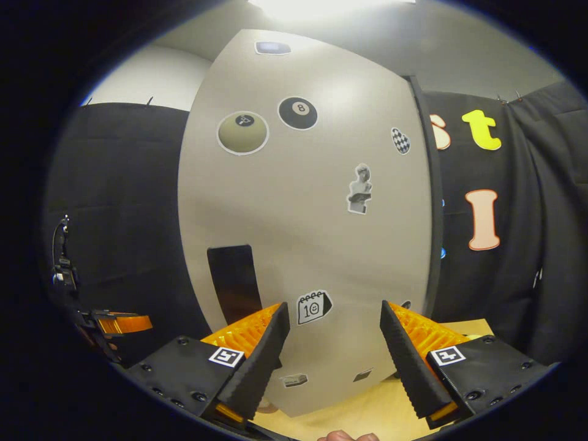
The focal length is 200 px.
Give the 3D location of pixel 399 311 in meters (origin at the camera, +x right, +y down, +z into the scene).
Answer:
(0.067, 0.070, 0.104)

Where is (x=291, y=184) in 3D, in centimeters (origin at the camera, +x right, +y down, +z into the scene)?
(-0.3, -3.3, 15.9)

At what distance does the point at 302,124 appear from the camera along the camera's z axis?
0.530 ft

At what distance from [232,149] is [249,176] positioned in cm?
2.8

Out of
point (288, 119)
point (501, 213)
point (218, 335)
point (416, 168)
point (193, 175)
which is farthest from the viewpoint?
point (501, 213)

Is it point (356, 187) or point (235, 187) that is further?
point (356, 187)

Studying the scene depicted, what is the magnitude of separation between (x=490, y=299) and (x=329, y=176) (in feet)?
3.31

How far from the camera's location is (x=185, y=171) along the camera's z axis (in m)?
0.12

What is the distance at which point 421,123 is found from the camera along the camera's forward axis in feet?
0.83

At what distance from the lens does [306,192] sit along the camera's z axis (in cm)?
16.5

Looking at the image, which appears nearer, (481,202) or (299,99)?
(299,99)

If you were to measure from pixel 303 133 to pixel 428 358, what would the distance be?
0.20 m

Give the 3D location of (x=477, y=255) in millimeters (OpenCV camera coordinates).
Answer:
(772, 169, 554)

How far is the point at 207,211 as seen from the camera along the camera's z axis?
0.425 feet

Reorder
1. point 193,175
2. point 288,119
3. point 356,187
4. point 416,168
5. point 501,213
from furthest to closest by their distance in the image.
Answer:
1. point 501,213
2. point 416,168
3. point 356,187
4. point 288,119
5. point 193,175

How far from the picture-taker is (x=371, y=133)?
0.20 meters

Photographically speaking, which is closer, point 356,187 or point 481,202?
point 356,187

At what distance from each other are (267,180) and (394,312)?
0.14 meters

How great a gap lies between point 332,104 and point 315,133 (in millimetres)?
55

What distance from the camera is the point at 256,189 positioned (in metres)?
0.15

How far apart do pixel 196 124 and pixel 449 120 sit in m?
1.06

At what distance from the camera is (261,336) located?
89mm

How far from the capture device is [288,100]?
153 millimetres
